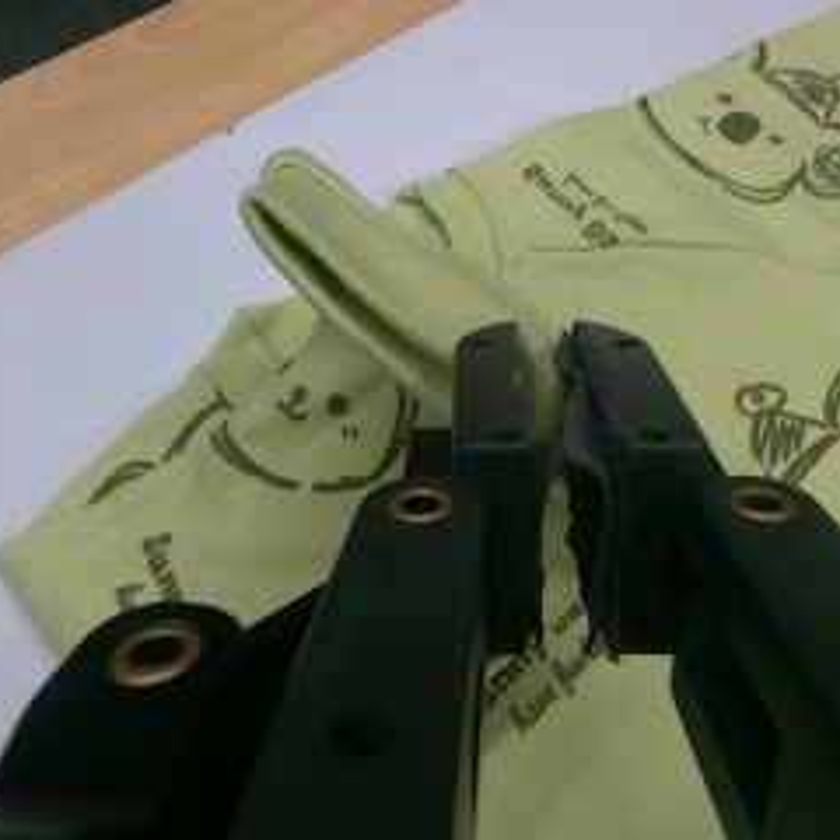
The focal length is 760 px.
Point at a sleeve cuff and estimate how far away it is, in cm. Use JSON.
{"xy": [348, 264], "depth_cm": 13.8}
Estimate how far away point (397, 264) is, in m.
0.140
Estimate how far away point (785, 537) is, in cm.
7.3
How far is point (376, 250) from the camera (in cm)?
14.1
